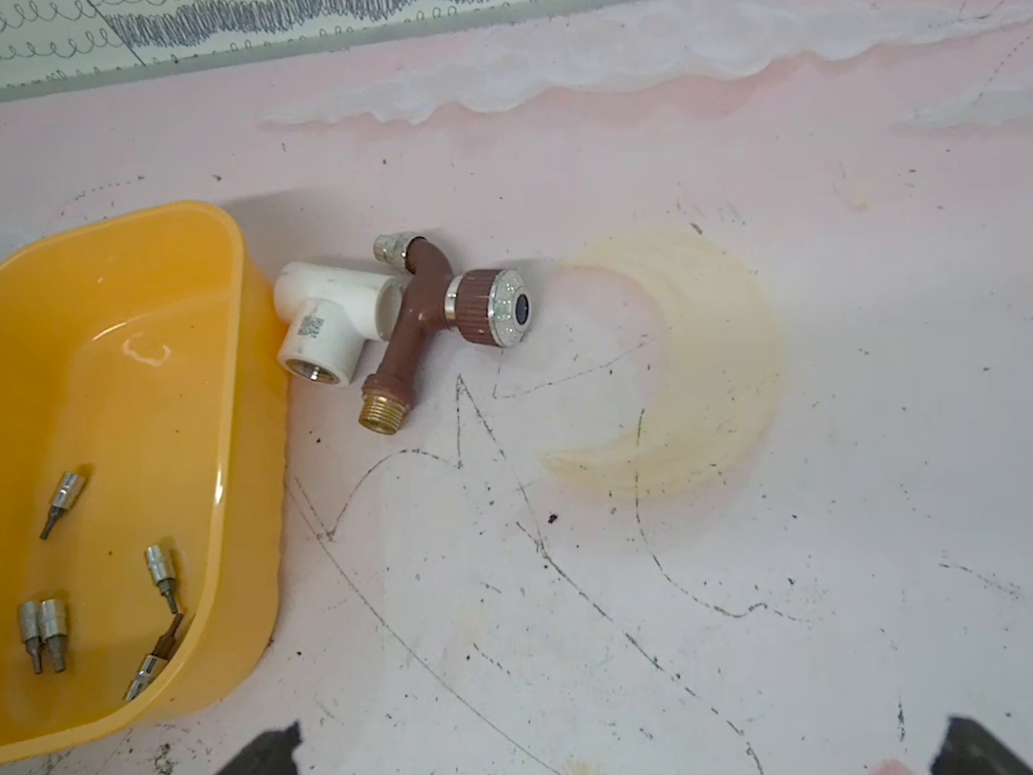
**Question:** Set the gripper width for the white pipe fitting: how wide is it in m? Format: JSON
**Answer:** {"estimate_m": 0.060}

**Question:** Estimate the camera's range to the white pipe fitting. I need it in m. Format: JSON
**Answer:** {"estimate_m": 0.356}

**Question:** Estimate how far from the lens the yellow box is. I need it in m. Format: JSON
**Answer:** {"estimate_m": 0.402}

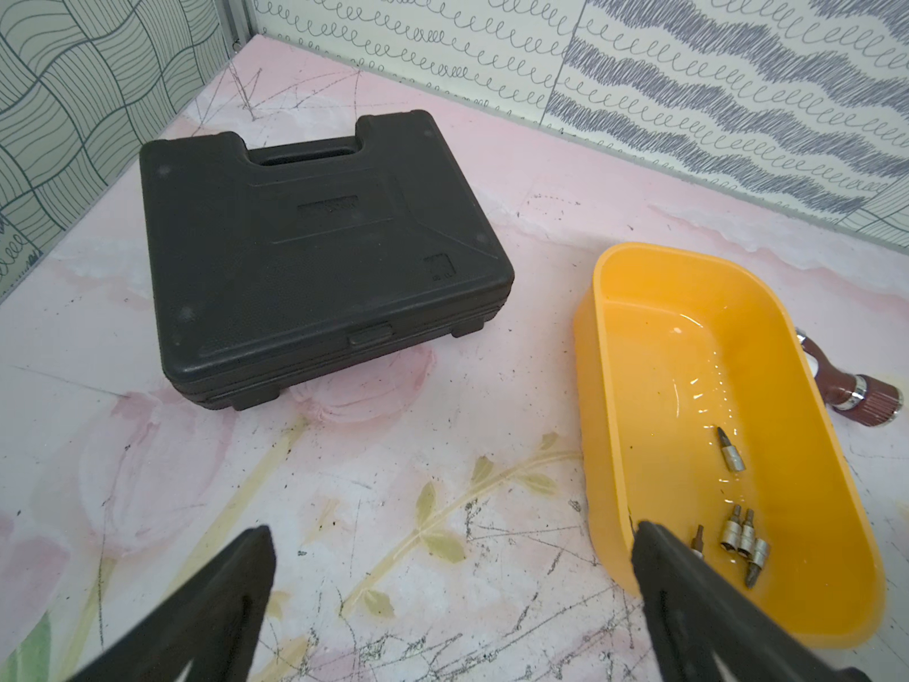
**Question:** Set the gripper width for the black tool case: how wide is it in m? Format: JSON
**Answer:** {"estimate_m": 0.223}

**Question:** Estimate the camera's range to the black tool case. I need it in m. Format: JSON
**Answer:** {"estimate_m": 0.257}

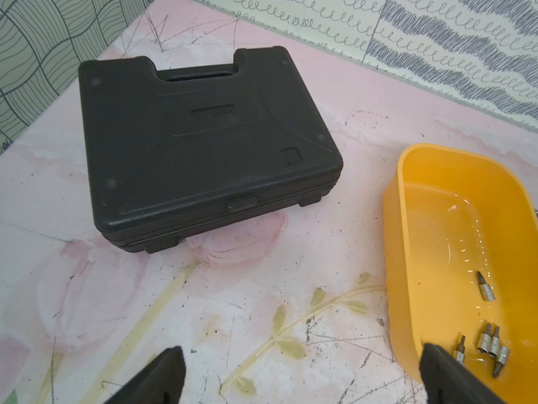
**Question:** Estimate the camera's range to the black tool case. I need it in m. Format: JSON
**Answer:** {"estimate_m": 0.238}

